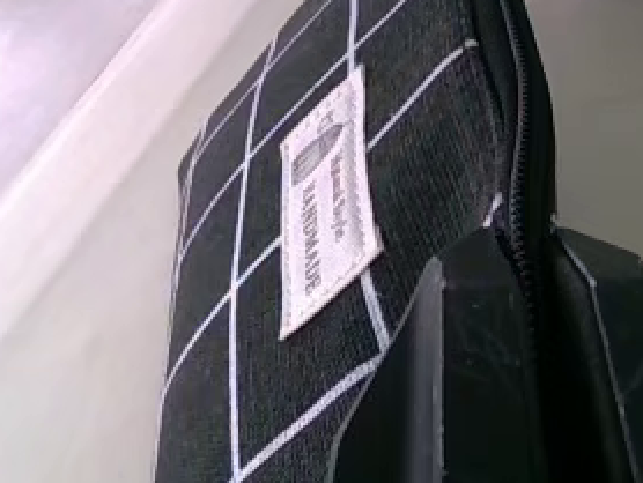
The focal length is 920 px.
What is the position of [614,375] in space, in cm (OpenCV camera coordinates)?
(2.2, 1.0, 6.6)

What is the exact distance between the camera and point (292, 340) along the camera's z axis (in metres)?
0.15

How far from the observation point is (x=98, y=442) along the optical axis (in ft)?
0.72

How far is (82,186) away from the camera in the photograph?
299 mm

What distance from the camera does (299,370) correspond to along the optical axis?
5.52 inches

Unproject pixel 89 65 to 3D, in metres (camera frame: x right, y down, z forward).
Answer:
(-0.087, -0.067, 0.358)

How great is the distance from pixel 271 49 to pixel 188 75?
10.1cm

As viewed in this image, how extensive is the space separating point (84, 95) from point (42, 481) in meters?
0.16

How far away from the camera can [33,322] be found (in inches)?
10.34

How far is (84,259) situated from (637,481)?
23.1 centimetres

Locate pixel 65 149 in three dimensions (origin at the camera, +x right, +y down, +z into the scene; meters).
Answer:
(-0.085, -0.032, 0.320)

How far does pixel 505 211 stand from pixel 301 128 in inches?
3.38

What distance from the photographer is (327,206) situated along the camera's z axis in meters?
0.16

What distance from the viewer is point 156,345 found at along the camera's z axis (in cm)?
23.6

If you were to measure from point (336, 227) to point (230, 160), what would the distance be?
6.8 cm

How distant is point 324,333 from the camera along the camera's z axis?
0.454 feet

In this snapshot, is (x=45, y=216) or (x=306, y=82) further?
(x=45, y=216)

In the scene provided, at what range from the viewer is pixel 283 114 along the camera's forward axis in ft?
0.64

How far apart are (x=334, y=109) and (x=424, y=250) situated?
0.06 metres
